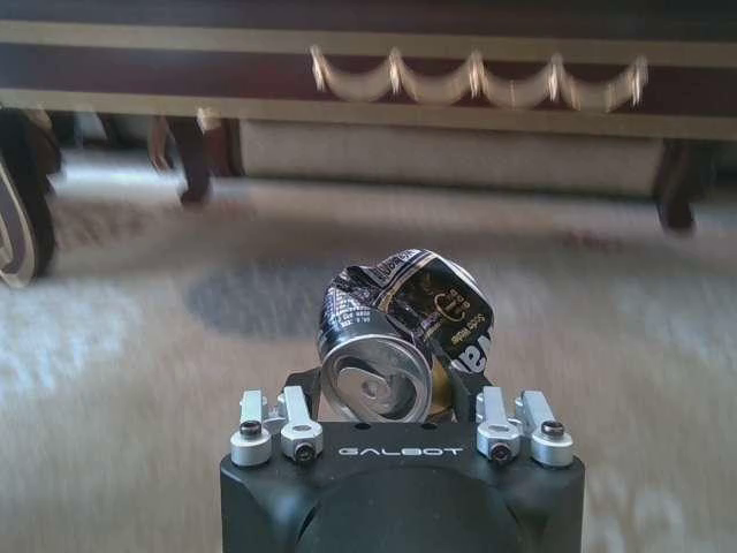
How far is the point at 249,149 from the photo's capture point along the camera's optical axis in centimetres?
180.2

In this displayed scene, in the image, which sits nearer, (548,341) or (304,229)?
(548,341)

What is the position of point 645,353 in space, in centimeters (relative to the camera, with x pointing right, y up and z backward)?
(40.9, -10.7, -64.9)

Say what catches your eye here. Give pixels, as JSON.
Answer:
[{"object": "crushed dark-and-silver can", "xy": [397, 336]}]

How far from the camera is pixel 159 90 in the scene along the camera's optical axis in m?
0.656

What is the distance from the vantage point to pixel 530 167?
5.679 ft

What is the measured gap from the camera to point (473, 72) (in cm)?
61.3

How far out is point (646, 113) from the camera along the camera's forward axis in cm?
61.6

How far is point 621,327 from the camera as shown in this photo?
0.724 m

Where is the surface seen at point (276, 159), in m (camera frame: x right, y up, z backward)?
(-0.347, 0.482, -1.811)

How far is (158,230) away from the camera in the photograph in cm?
116.5

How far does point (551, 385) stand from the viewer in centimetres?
56.7

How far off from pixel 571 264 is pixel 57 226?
50.41 inches

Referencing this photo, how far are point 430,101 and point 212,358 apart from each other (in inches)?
18.23

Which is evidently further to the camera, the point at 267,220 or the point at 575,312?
the point at 267,220

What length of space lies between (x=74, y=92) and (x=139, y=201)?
0.866 metres

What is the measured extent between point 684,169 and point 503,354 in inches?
42.04

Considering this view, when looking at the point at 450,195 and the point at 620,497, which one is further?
the point at 450,195
